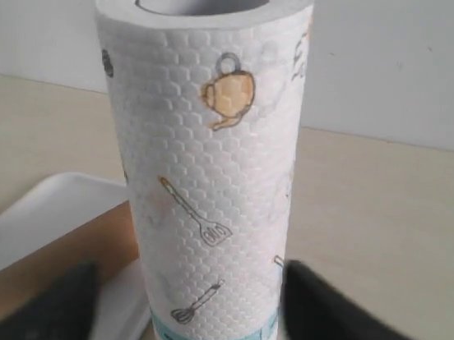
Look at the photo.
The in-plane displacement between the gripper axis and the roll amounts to zero centimetres right and six centimetres up.
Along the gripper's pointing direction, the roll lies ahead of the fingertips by three centimetres.
